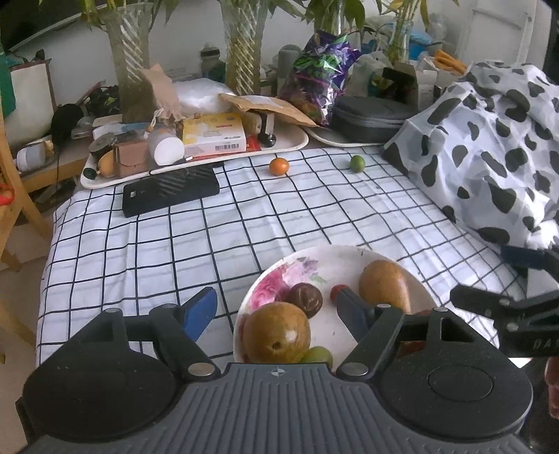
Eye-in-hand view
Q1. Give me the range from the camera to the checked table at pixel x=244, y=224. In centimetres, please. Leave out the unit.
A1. 32.5

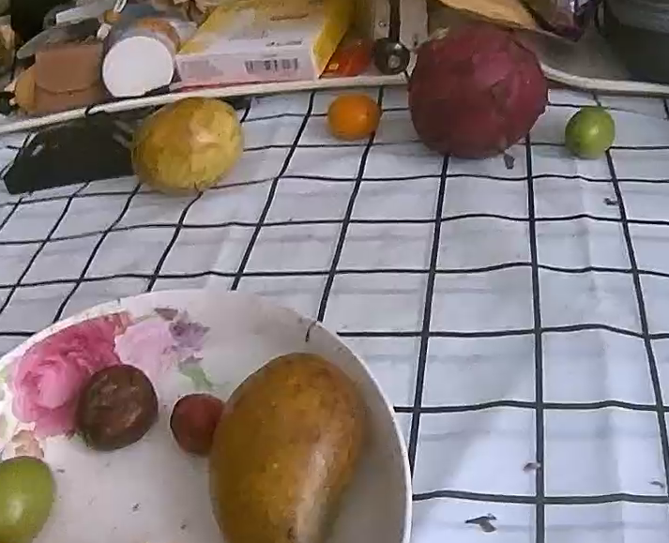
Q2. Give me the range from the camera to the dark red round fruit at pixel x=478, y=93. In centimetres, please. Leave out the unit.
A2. 34.7

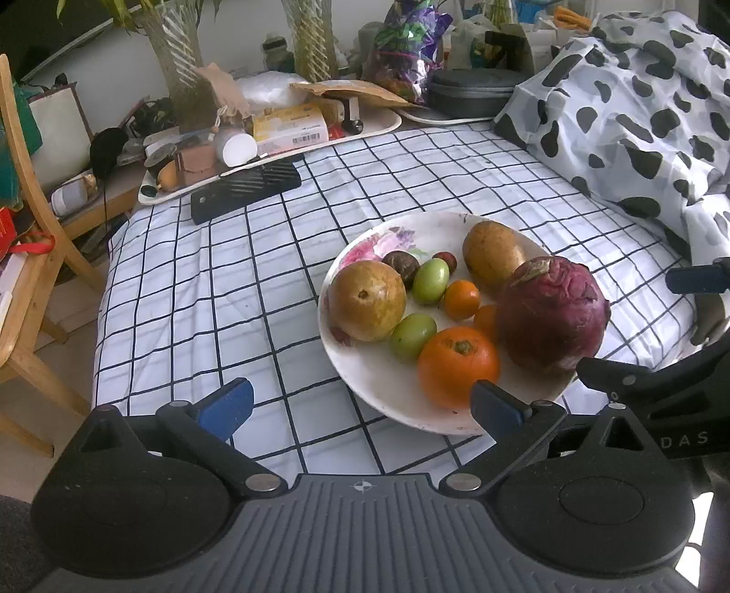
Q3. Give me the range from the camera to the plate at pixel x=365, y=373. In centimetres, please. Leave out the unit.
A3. 22.4

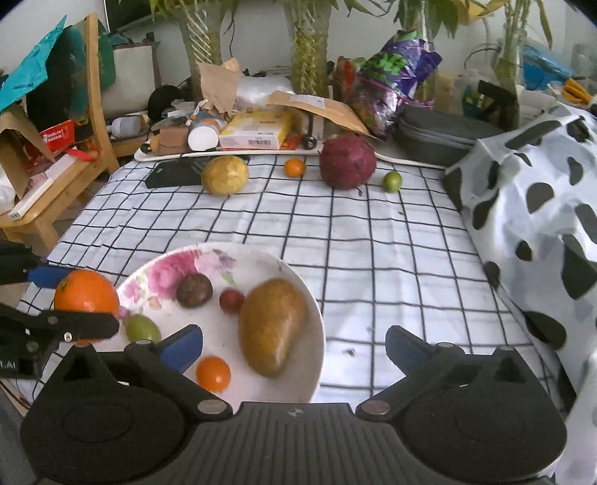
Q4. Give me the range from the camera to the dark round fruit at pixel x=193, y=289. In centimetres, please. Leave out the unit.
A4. 23.3

